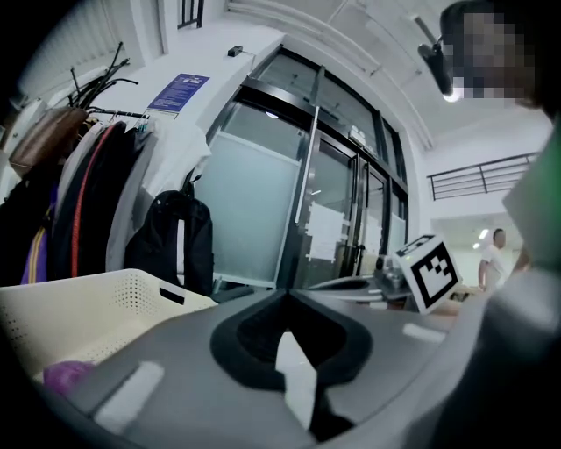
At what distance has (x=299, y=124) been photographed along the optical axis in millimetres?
1404

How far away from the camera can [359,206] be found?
1.514 m

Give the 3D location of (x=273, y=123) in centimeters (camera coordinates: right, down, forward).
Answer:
(-13.1, -114.1, 128.1)

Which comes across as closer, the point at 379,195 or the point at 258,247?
the point at 258,247

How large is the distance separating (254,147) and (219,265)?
110.3 centimetres

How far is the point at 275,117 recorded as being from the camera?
1298mm

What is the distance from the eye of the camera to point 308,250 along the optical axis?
4.092 feet

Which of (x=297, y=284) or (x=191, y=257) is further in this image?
(x=297, y=284)

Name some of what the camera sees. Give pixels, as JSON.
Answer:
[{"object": "basket", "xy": [88, 308]}]

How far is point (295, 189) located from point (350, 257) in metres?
0.990

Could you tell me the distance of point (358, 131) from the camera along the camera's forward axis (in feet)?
5.096

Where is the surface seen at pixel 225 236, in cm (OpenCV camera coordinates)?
(-47.9, 10.2, 101.9)

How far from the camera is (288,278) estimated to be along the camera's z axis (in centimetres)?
107.5

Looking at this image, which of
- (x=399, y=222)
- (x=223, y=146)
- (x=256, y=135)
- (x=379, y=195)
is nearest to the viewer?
(x=223, y=146)

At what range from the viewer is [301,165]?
1272 millimetres

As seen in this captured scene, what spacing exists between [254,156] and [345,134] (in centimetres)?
129.8

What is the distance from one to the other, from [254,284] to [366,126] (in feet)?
11.156

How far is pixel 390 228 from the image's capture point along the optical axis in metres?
1.770
